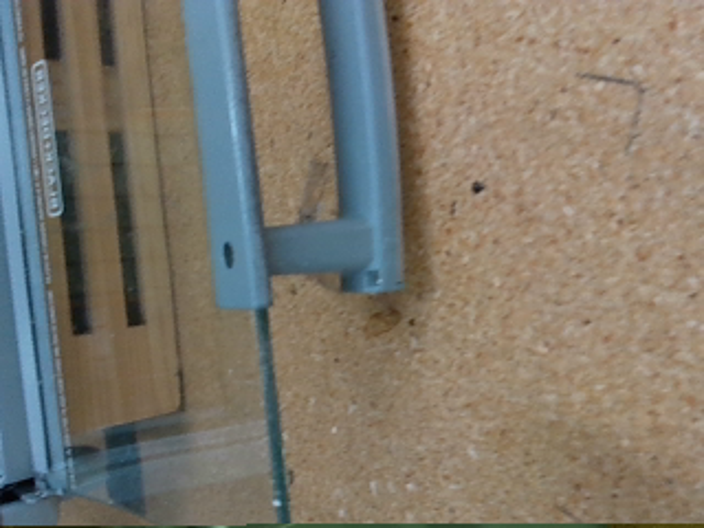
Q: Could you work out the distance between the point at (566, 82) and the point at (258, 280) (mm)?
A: The distance is about 87 mm.
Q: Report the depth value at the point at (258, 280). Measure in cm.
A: Around 16.2 cm.
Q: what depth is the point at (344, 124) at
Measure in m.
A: It's 0.189 m away.
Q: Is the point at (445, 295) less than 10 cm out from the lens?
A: No.
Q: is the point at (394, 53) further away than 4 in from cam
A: Yes.
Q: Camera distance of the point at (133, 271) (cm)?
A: Around 31.5 cm.
